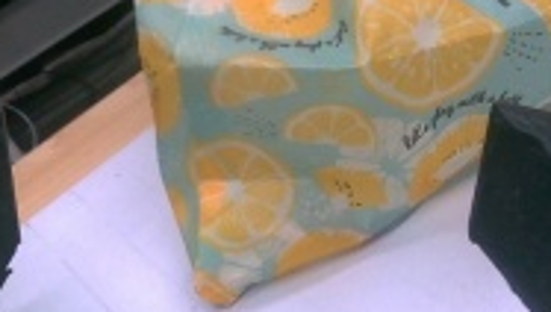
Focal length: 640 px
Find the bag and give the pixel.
(411, 22)
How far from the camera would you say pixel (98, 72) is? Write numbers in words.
One hundred ninety-seven centimetres
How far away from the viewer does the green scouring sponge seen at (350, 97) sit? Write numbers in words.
No green scouring sponge visible
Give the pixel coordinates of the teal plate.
Teal plate not found
